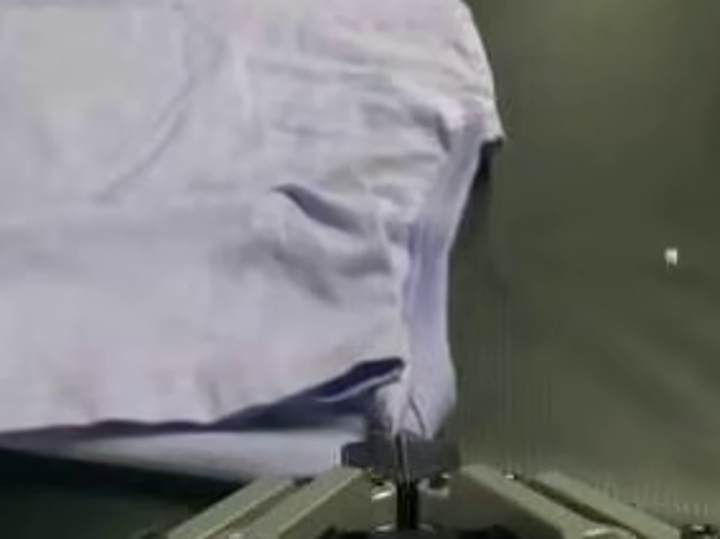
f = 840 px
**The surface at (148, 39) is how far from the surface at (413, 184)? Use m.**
approx 0.152 metres

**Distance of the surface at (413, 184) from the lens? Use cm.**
About 30.0 centimetres from the camera.

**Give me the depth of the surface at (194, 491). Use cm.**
I'd say 25.4 centimetres.

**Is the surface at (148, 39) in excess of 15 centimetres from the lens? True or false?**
True

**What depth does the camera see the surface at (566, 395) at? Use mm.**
The surface at (566, 395) sits about 268 millimetres away.

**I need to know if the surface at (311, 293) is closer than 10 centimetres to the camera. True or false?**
False

